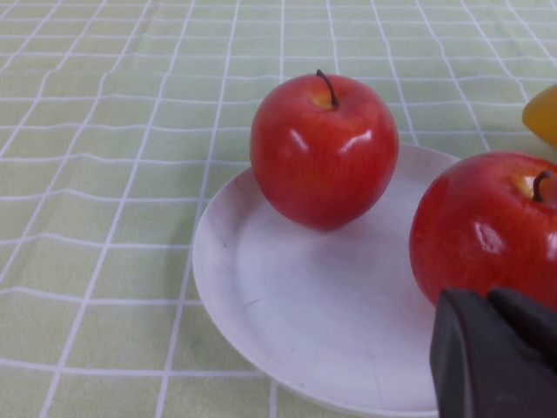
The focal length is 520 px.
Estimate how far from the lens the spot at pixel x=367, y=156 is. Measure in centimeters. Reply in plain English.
About 25.8 centimeters from the camera.
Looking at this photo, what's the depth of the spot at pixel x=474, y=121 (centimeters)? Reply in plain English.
The depth is 39.6 centimeters.
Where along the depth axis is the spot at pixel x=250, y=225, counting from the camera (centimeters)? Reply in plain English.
I'd estimate 30.5 centimeters.
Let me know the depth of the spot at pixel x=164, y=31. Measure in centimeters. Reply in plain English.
The camera is 52.1 centimeters from the spot at pixel x=164, y=31.
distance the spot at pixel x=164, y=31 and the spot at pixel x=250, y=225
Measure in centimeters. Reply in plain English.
Around 30.1 centimeters, point to point.
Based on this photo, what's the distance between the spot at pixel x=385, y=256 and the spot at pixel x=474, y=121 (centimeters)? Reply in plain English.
Looks like 16.7 centimeters.
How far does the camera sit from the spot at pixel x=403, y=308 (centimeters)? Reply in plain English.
Maybe 26.3 centimeters.
